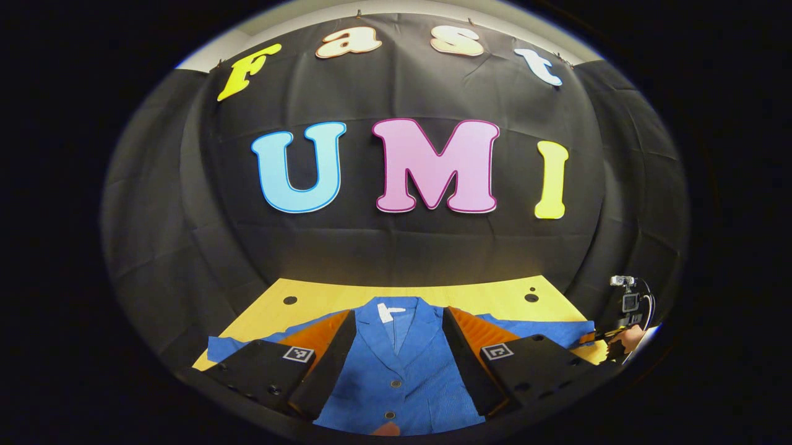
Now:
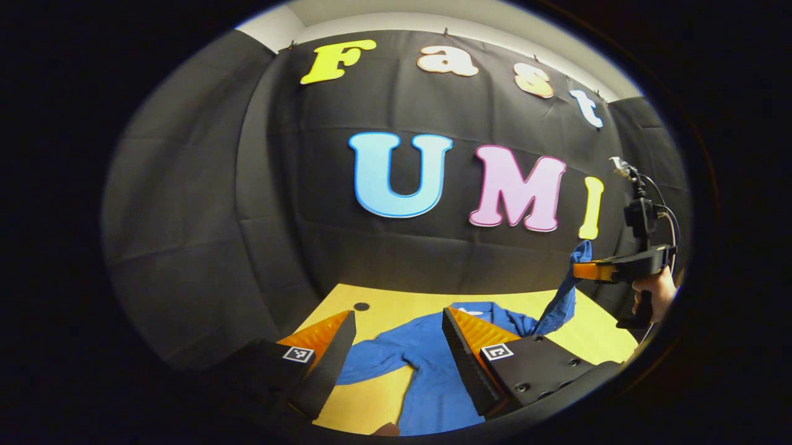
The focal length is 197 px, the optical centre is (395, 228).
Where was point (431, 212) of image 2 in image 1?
[335, 203]
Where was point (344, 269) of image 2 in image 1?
[281, 265]
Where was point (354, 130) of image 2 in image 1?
[257, 134]
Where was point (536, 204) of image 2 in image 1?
[460, 180]
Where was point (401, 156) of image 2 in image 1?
[296, 151]
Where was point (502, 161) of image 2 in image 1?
[406, 134]
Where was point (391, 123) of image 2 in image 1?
[285, 121]
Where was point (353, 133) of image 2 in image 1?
[255, 138]
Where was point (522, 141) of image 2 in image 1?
[434, 107]
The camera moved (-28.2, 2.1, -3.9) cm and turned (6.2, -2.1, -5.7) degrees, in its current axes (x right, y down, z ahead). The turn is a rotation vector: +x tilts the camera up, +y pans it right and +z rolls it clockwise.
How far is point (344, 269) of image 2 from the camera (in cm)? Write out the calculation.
Match in image 1: (281, 265)
Lens distortion: too large to triangulate
Depth by eye ≈ 76.0 cm
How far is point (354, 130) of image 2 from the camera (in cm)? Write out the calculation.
Match in image 1: (257, 134)
Lens distortion: too large to triangulate
Depth by eye ≈ 58.1 cm
